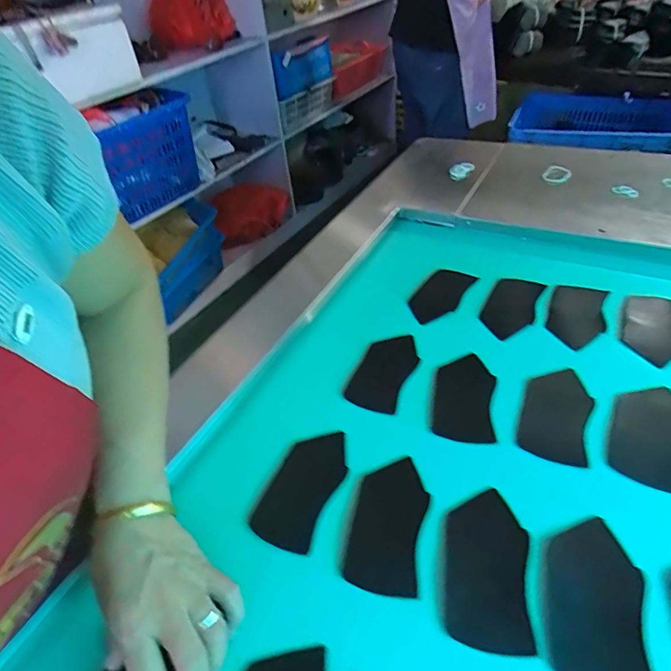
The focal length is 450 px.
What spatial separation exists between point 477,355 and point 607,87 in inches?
92.14

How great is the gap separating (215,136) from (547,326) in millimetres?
1878

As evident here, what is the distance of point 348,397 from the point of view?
53.4 cm

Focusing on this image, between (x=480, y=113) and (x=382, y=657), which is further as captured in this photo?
(x=480, y=113)

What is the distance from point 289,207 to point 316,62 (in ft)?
2.360

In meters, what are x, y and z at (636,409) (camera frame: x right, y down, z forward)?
(0.331, 0.082, 0.494)

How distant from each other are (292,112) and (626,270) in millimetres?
1794

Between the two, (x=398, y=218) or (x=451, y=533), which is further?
(x=398, y=218)

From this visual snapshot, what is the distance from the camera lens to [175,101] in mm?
1617

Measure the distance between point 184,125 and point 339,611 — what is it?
1.743 metres

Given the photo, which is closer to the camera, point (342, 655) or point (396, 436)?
point (342, 655)

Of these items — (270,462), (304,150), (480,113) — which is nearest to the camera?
(270,462)

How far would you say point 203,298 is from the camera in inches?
82.34

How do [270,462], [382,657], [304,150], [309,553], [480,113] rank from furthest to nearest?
[304,150], [480,113], [270,462], [309,553], [382,657]

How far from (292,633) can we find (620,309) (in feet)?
1.848

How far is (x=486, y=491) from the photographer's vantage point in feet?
1.429

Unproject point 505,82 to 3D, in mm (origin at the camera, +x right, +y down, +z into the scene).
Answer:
(928, -1379, 2455)

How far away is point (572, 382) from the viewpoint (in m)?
0.537

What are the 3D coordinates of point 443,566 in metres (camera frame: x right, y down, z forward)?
(0.093, 0.199, 0.388)

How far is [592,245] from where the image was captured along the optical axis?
70.7 centimetres

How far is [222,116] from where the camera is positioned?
213.0cm

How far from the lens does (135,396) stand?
37.3 cm

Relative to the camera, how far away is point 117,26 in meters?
1.399
